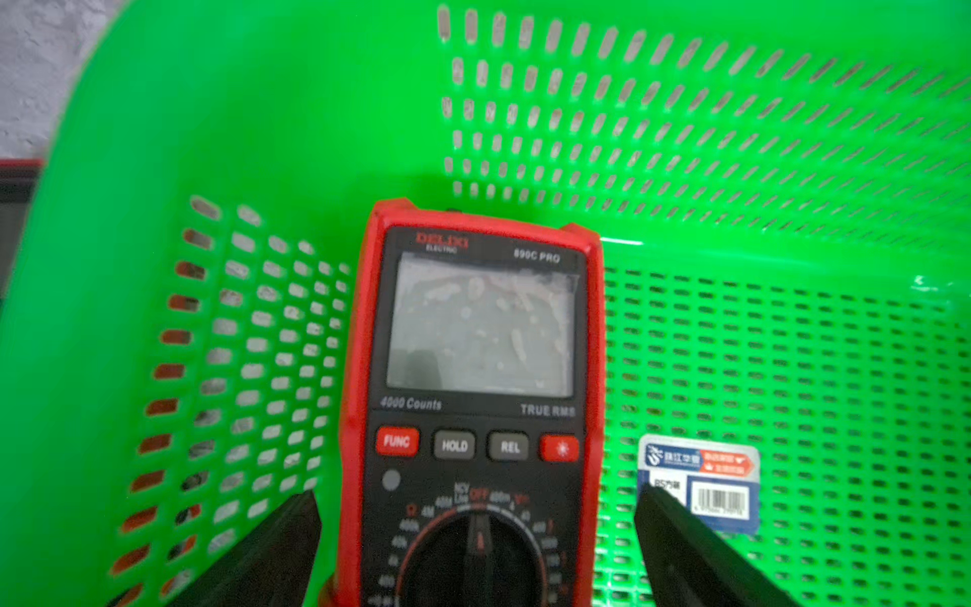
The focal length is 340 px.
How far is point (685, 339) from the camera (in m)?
0.16
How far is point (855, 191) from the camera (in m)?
0.12
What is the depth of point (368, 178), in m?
0.12
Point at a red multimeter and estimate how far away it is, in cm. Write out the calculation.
Position in the image: (473, 325)
Edge pixels: (343, 401), (604, 414)
Size in the image = √((604 − 343)² + (414 − 401)²) = 261 px
Actual size ≈ 7.4 cm
Distance from the camera = focal length × actual size / size in the image = 340 × 7.4 / 261 = 9.6 cm
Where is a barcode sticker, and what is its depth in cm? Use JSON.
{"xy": [699, 489], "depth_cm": 14.6}
